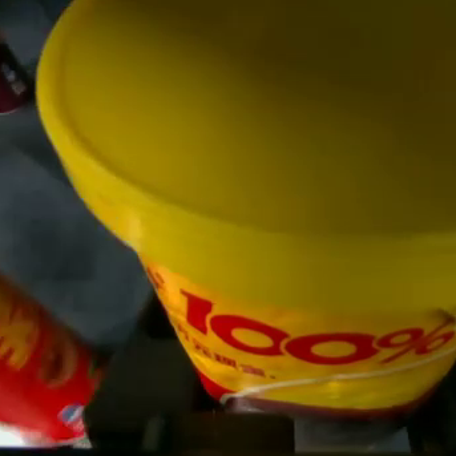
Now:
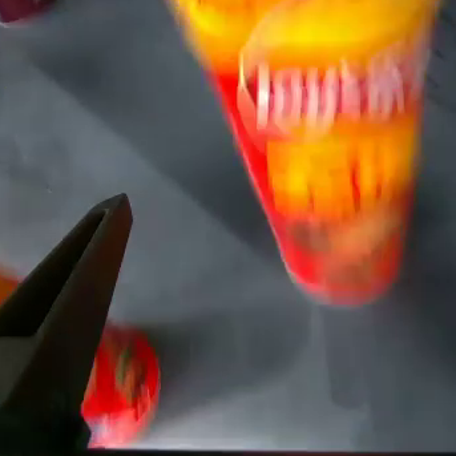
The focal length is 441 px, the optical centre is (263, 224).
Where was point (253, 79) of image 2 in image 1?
moved
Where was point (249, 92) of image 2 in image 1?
moved
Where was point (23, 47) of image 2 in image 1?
[9, 133]
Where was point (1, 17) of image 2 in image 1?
out of view
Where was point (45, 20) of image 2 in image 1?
[29, 112]
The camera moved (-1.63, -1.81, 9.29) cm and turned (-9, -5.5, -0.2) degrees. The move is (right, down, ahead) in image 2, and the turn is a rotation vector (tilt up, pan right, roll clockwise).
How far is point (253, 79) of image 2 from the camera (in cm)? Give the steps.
Same point in image 1: it moved, so can't triangulate
Depth by eye ≈ 9.9 cm
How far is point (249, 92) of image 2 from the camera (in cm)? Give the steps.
Same point in image 1: it moved, so can't triangulate
Depth by eye ≈ 10.3 cm
